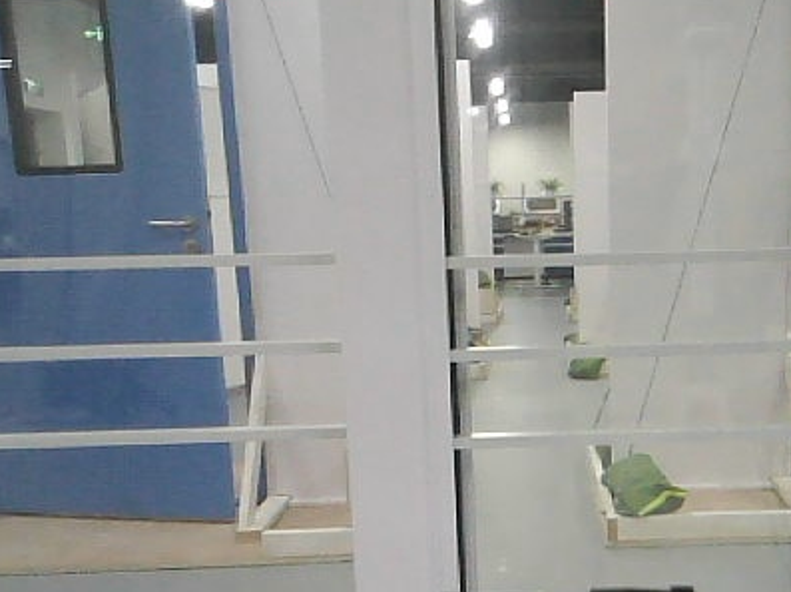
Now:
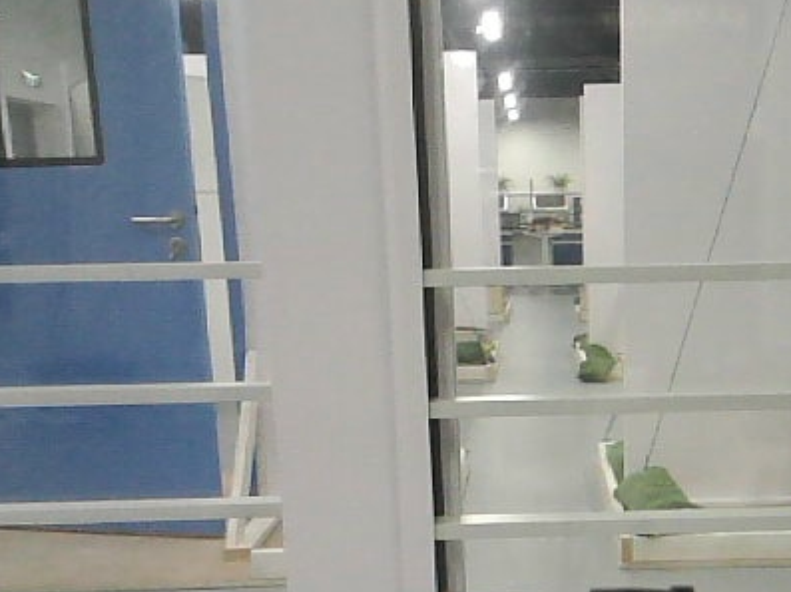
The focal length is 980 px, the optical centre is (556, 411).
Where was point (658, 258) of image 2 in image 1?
[646, 266]
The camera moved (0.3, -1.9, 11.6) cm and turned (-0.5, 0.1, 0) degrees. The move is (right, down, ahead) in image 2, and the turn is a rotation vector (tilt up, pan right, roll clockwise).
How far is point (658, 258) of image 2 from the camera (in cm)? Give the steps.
Match in image 1: (646, 266)
Lens distortion: small
With the camera's turn undone = (646, 266) rotated by (0.5, -0.1, 0) degrees = (644, 257)
Disparity in x = 644 − 658 = -14 px
Pixels from centre = 644 − 556 = 88 px
Depth = (focal length × move right − pixels from centre × move ahead) ÷ disparity = (980 × 0.3 − 88 × 11.6) ÷ (-14) = (294 − 1020.8) ÷ (-14) = -726.8 ÷ (-14) = 51.9 cm
